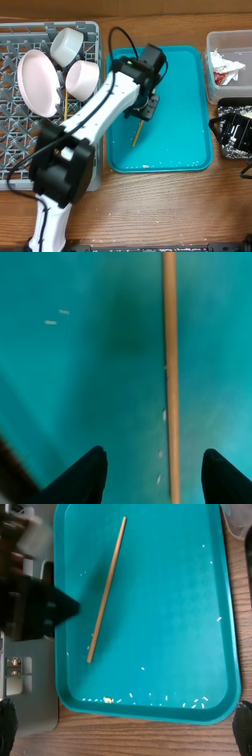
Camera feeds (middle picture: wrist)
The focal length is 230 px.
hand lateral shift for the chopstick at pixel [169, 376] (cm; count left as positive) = -1
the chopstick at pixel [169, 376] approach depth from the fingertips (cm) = 5
